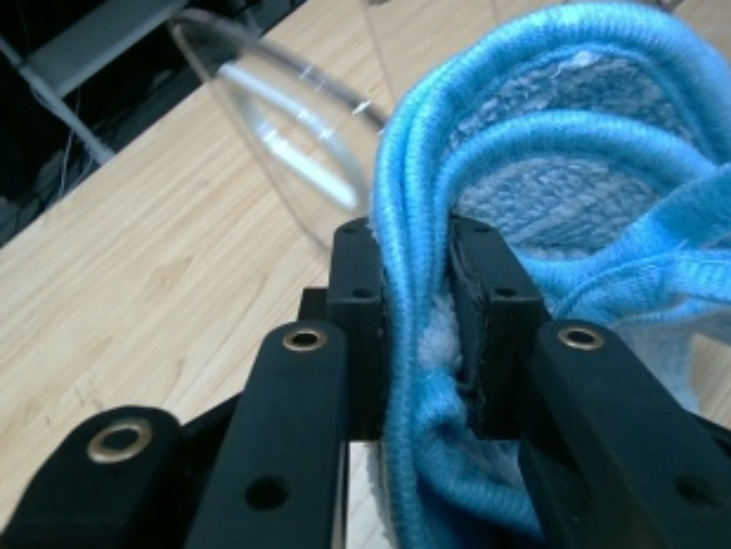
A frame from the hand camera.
Query: I need to know: is the surface at (x=332, y=50) nearer the camera than the surface at (x=701, y=375) is?
Result: no
Query: Could you check which is nearer to the camera, the surface at (x=677, y=154) or the surface at (x=3, y=512)?
Result: surface at (x=677, y=154)
Query: Distance between the surface at (x=701, y=375) and the surface at (x=457, y=505) please
Answer in millimetres. No need to be exact.
Result: 148
Query: i need the depth for the surface at (x=107, y=330)
Answer in millimetres. No need to be exact.
Result: 313
Query: Please identify which of the surface at (x=457, y=505) and the surface at (x=8, y=282) is nearest the camera.
Result: surface at (x=457, y=505)
Query: How far from the surface at (x=677, y=154) is the surface at (x=3, y=512), in millimetres? No need to be exact.
Result: 321
